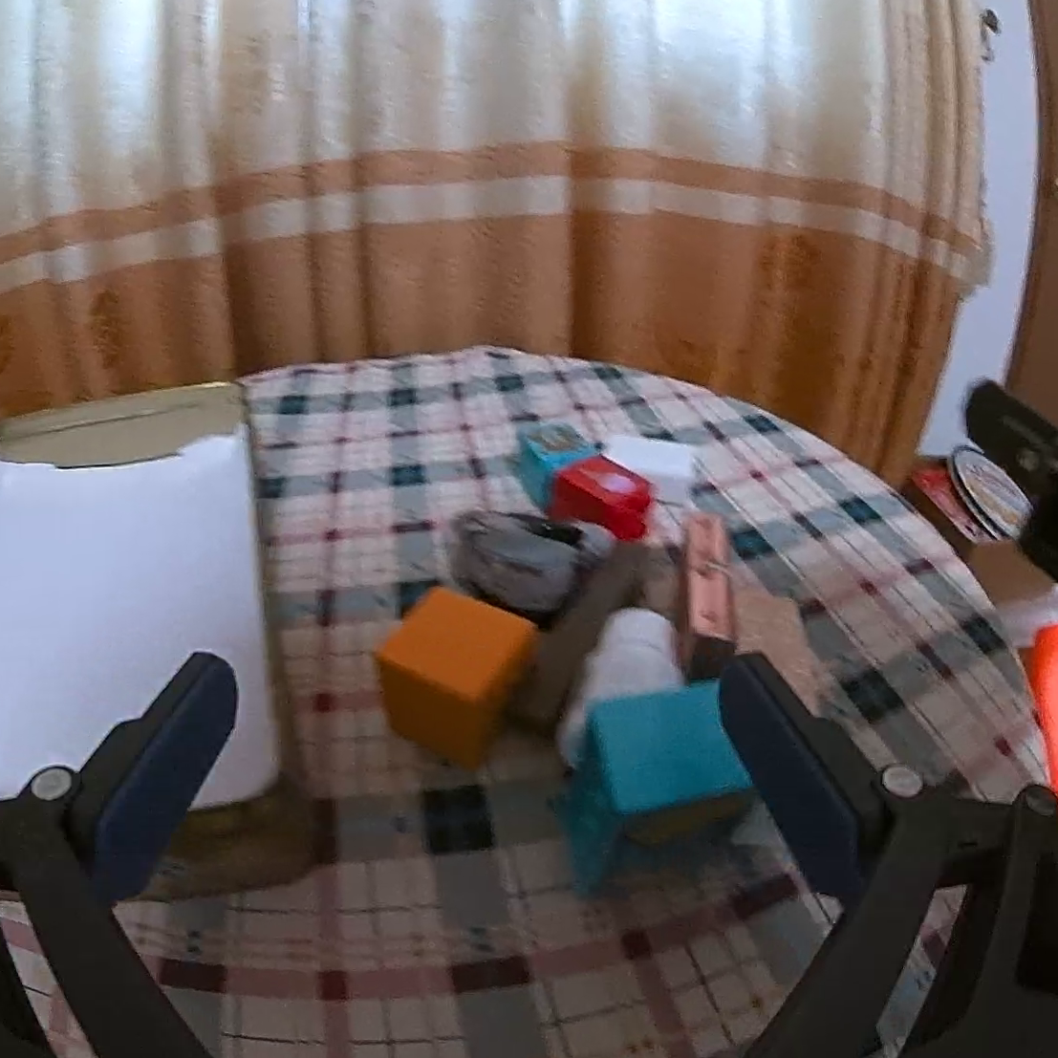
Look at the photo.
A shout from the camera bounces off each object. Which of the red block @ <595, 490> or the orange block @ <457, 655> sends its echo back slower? The red block.
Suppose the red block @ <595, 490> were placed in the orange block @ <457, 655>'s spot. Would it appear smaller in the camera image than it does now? No.
